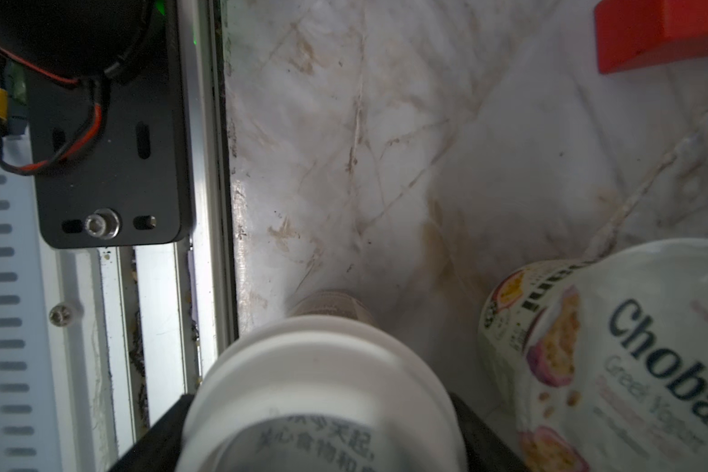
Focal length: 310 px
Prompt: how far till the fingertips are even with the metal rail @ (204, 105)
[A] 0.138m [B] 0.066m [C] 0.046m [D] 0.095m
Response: D

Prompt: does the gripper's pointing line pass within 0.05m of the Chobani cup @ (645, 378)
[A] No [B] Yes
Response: A

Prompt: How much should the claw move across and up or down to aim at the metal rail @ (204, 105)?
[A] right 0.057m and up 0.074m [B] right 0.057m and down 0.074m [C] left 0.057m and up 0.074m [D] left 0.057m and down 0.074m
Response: C

